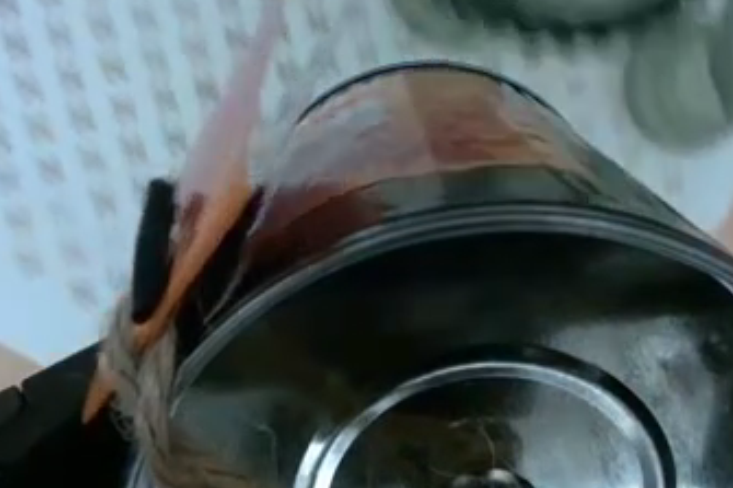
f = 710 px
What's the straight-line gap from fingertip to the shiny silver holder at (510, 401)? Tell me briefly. I estimate 34 mm.
